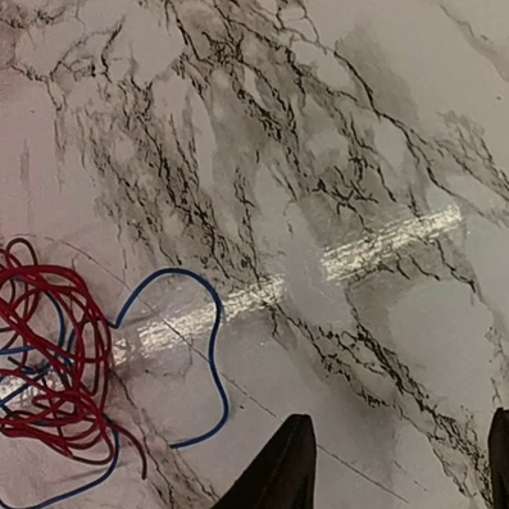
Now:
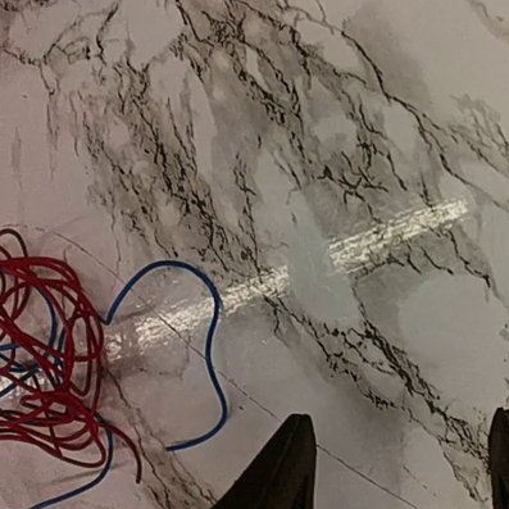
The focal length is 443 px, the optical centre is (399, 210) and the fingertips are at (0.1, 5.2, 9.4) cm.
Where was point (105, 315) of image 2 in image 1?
[114, 319]
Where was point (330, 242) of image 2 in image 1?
[324, 251]
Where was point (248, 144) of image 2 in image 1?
[246, 159]
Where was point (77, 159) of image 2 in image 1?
[84, 172]
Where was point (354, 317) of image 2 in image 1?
[347, 320]
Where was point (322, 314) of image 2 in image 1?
[317, 318]
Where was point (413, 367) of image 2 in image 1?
[403, 367]
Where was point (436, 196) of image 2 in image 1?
[423, 207]
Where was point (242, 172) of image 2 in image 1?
[242, 185]
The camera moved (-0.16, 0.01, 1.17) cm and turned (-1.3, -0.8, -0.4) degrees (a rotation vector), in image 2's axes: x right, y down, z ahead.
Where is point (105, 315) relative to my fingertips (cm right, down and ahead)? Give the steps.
Match in image 1: (114, 319)
Lens distortion: too large to triangulate
Depth ≈ 14.3 cm
Right of the camera ≈ -11.5 cm
Down from the camera ≈ 4.1 cm
Offset = (right, down, depth) − fingertips = (-11.5, 4.1, 14.3) − (0.1, 5.2, 9.4) = (-11.6, -1.1, 4.9) cm
Would the fingertips close on that exact spot? no
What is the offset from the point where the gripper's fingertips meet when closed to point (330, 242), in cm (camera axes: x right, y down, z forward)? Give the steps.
Match in image 1: (324, 251)
Lens distortion: small
Without the rotation = (324, 251) rotated by (1.3, 0.8, 0.4) degrees = (330, 240)
Parallax in y = 240 − 242 = -2 px, too small to triangulate
Depth ≈ 16.5 cm
Right of the camera = (x − centre x) × depth / focal length = (330 − 399) × 16.5 / 443 = -2.6 cm
Down from the camera = (y − centre y) × depth / focal length = (242 − 210) × 16.5 / 443 = 1.2 cm
Offset = (right, down, depth) − fingertips = (-2.6, 1.2, 16.5) − (0.1, 5.2, 9.4) = (-2.7, -4.0, 7.1) cm
Would the fingertips close on that exact spot? no
